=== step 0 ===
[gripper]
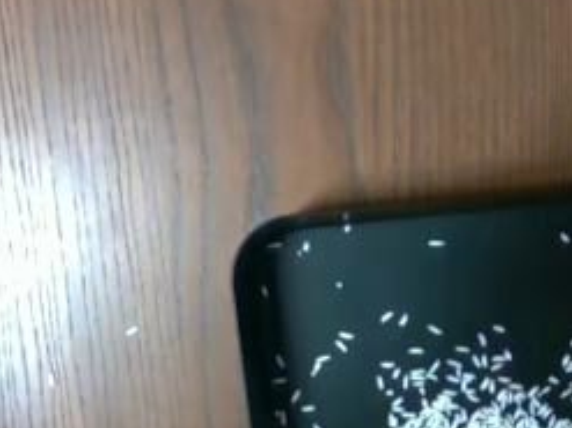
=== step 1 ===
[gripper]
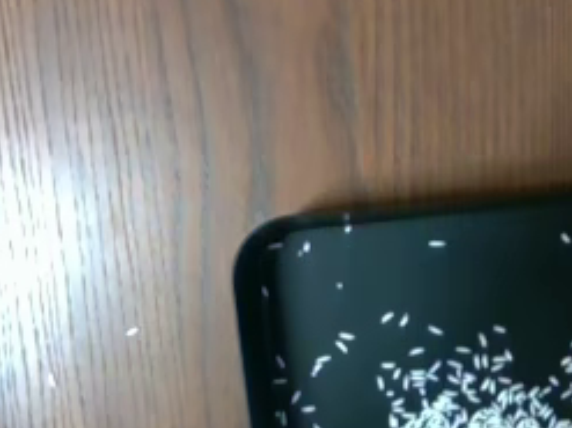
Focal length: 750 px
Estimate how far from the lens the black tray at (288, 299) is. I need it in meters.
The black tray at (288, 299) has a depth from the camera of 0.345 m.

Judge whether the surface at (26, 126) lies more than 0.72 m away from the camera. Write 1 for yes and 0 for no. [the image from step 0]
0

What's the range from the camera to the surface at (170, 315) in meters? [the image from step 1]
Relative to the camera, the surface at (170, 315) sits at a depth of 0.350 m.

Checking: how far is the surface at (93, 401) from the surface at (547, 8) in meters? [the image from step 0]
The surface at (547, 8) lies at a distance from the surface at (93, 401) of about 0.275 m.

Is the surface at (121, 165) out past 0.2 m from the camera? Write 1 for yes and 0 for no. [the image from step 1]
1

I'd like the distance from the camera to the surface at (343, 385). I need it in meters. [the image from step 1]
The surface at (343, 385) is at a depth of 0.348 m.

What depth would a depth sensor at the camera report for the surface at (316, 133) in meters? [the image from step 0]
Relative to the camera, the surface at (316, 133) sits at a depth of 0.346 m.

